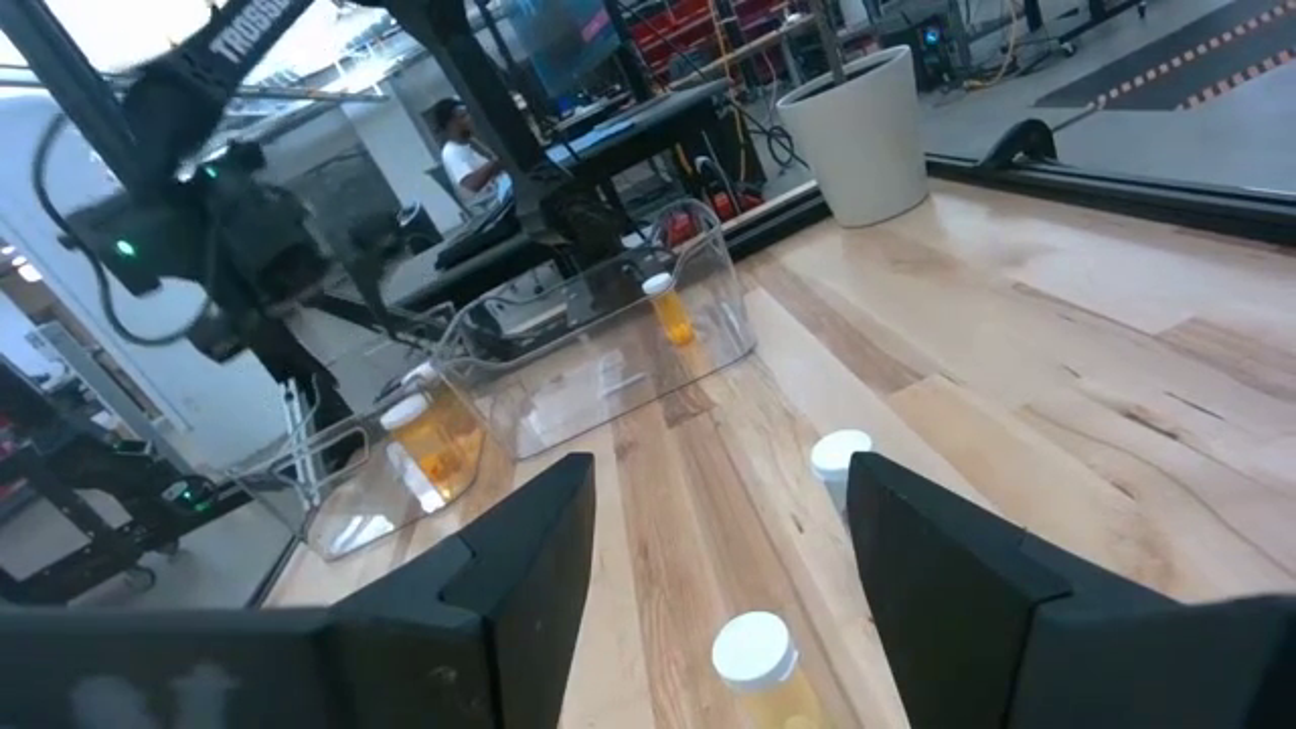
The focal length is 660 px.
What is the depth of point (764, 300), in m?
0.638
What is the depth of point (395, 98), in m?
4.004
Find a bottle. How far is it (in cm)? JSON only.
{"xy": [754, 649], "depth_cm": 21.9}
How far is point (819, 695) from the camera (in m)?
0.268
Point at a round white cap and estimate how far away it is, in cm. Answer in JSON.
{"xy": [659, 282], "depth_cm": 53.3}
